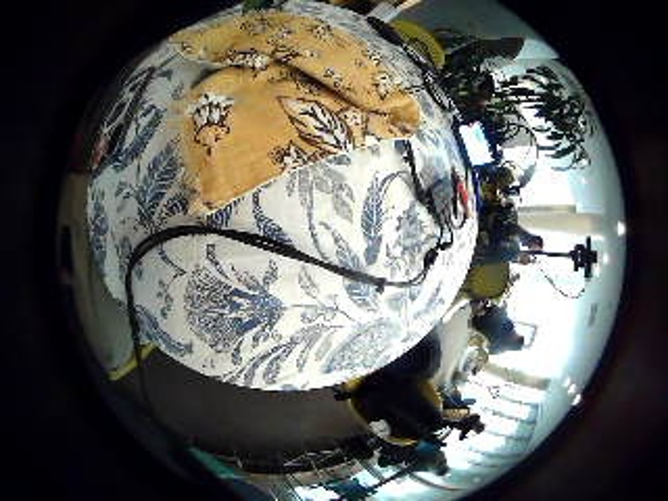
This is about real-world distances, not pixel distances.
<question>Can you measure the spot at pixel (403,266) to the spot at pixel (272,132)? No need to be exact. Don't use digits.</question>
<answer>twenty-one centimetres</answer>
<question>Estimate the camera's range to the spot at pixel (403,266). No need to be exact. Don't use digits.</question>
<answer>twenty centimetres</answer>
<question>How far is the spot at pixel (316,168) from where the picture was taken? No need to be exact. Don't use digits.</question>
<answer>fourteen centimetres</answer>
<question>Could you estimate how far the spot at pixel (224,117) is from the camera? No need to be exact. Don't use digits.</question>
<answer>eight centimetres</answer>
<question>Distance of the spot at pixel (316,168) relative to the spot at pixel (224,117)? No need to be exact. Don't use digits.</question>
<answer>nine centimetres</answer>
<question>Say the depth of the spot at pixel (414,168). No need to be exact. Don't use digits.</question>
<answer>nineteen centimetres</answer>
